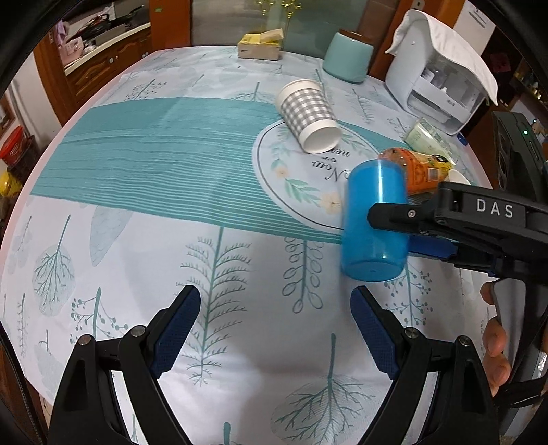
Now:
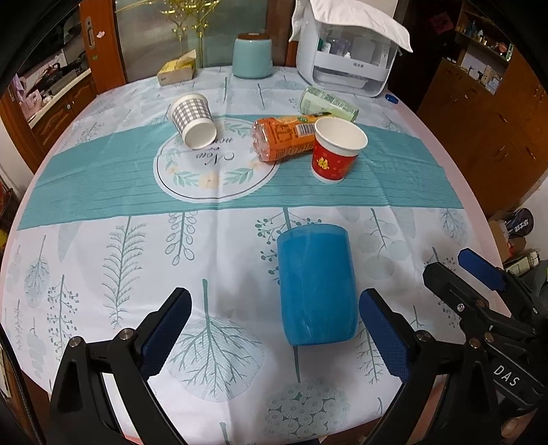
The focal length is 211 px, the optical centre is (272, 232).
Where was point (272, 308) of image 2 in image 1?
hidden
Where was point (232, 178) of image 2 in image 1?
hidden
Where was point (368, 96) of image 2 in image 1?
[446, 133]
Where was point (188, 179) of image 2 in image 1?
[306, 193]
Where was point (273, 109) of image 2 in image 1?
[377, 126]
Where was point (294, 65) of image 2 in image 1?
[381, 78]
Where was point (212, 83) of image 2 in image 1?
[302, 71]
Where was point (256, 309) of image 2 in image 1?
[375, 365]
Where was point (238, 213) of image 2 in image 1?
hidden
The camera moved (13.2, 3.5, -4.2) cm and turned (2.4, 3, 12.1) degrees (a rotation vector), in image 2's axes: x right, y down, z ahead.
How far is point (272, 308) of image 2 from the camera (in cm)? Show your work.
In image 1: hidden, so can't triangulate
Depth ≈ 19.9 cm
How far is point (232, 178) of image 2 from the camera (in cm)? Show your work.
In image 1: hidden, so can't triangulate
Depth ≈ 27.5 cm
